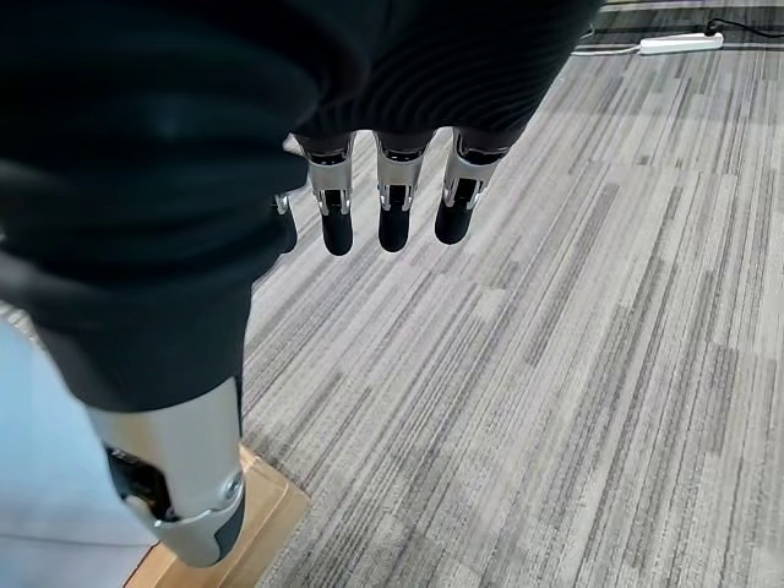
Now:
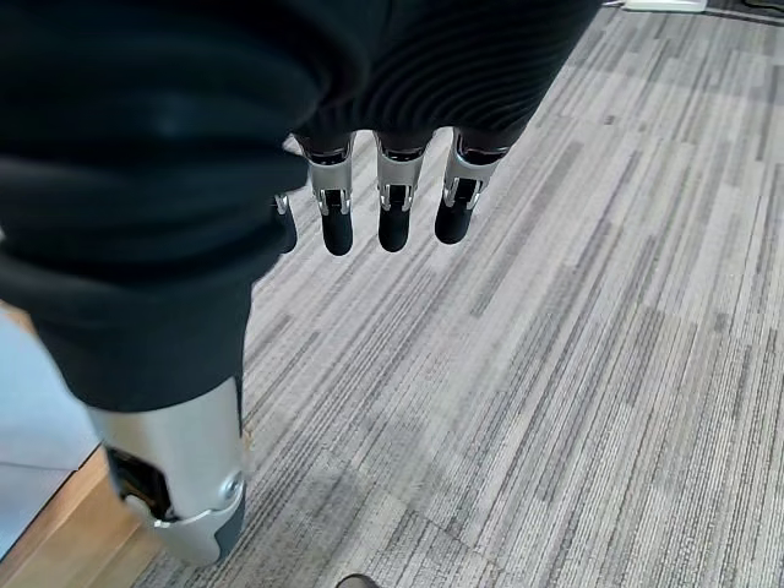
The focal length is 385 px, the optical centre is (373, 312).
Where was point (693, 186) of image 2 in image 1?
[744, 217]
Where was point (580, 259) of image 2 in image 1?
[635, 298]
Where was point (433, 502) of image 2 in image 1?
[509, 572]
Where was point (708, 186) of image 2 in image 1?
[760, 216]
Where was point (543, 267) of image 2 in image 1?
[596, 310]
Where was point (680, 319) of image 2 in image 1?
[756, 356]
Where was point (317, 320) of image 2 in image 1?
[369, 376]
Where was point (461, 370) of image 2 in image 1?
[523, 423]
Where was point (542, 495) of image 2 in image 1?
[631, 561]
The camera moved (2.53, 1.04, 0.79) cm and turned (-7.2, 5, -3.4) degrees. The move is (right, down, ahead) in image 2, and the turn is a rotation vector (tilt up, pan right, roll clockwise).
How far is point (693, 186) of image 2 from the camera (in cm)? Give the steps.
In image 1: (744, 217)
Lens distortion: small
With the camera's turn undone = (744, 217) rotated by (7.2, -5, 3.4) degrees = (701, 194)
Disparity in x = 701 − 693 = 8 px, too small to triangulate
Depth ≈ 70.4 cm
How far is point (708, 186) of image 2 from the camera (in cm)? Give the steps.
In image 1: (760, 216)
Lens distortion: small
With the camera's turn undone = (760, 216) rotated by (7.2, -5, 3.4) degrees = (715, 194)
Disparity in y = 194 − 186 = 8 px, too small to triangulate
Depth ≈ 69.9 cm
